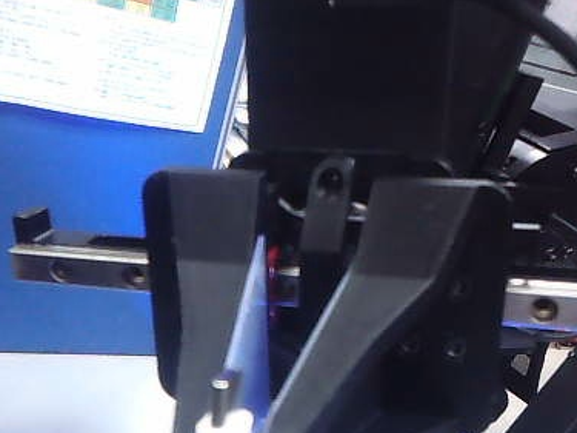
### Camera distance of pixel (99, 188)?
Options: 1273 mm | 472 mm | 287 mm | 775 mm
472 mm

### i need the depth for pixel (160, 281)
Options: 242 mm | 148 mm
148 mm

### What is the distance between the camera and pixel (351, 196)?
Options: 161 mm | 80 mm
161 mm

